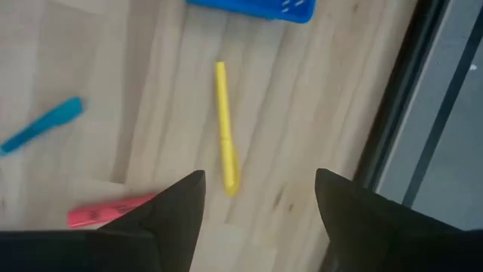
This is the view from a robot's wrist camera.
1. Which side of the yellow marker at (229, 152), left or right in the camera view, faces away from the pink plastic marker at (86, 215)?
right
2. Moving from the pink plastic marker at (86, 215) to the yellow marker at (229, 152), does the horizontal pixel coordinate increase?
yes
